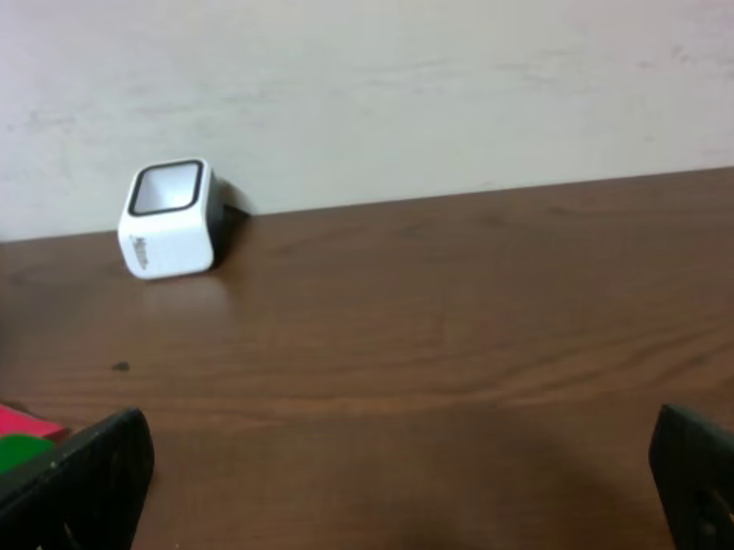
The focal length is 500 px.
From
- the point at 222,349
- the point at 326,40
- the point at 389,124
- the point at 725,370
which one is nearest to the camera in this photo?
the point at 725,370

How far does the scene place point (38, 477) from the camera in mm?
71

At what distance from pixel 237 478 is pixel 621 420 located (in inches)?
9.11

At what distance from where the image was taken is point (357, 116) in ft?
1.812

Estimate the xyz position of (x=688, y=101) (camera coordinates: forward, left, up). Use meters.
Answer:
(0.522, -0.355, 0.191)

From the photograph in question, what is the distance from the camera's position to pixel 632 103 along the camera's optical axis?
52.6cm

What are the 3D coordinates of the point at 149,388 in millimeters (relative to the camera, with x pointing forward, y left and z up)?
(379, 162, -85)

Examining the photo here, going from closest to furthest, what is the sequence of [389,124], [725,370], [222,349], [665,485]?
1. [665,485]
2. [725,370]
3. [222,349]
4. [389,124]

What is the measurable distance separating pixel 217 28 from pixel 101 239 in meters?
0.304

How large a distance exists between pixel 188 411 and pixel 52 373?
144mm

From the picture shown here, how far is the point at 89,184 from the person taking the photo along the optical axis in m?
0.616

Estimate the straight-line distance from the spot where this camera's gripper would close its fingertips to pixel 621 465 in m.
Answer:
0.227

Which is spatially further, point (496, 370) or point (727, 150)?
point (727, 150)

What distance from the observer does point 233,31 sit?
51.3 centimetres

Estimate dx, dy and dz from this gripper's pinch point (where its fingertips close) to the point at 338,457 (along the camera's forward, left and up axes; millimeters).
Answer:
(204, 22, -75)

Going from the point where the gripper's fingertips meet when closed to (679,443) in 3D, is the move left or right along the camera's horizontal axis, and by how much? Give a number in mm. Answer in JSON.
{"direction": "right", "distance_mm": 50}

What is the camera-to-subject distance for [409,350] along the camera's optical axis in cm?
37.3

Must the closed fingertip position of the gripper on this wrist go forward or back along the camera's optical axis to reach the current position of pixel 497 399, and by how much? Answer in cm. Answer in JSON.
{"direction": "forward", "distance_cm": 22.3}

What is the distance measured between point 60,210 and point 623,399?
659mm

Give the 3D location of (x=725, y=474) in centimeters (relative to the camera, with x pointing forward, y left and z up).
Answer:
(7.2, -5.5, -3.1)

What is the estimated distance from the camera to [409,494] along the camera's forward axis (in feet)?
0.885

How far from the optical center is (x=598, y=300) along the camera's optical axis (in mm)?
390

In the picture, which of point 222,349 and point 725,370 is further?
point 222,349

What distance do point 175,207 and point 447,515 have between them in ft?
1.307

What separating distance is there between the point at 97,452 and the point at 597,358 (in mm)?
327

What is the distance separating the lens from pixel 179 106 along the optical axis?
55.8cm

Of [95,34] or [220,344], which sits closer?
[220,344]
